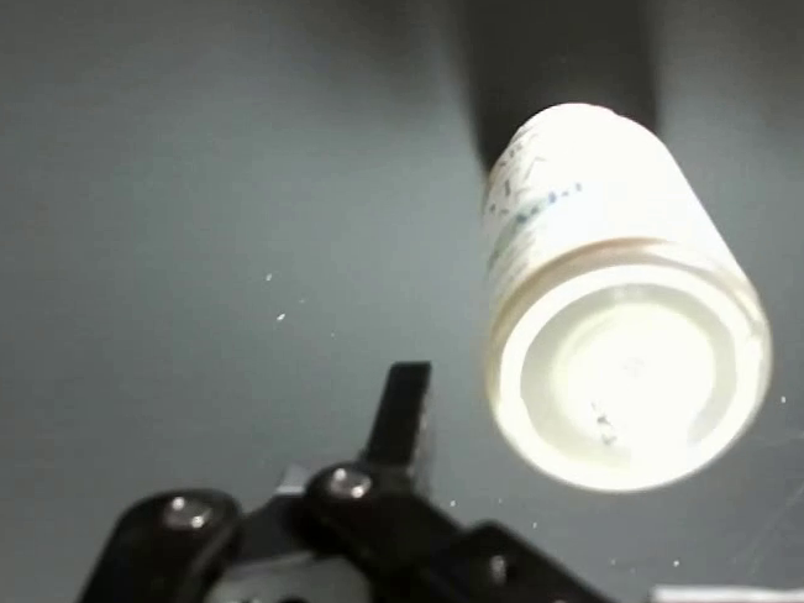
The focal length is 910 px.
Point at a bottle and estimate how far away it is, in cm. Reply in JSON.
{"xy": [626, 341], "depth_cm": 15.3}
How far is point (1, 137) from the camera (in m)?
0.24
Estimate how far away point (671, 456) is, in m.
0.17
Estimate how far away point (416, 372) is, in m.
0.15
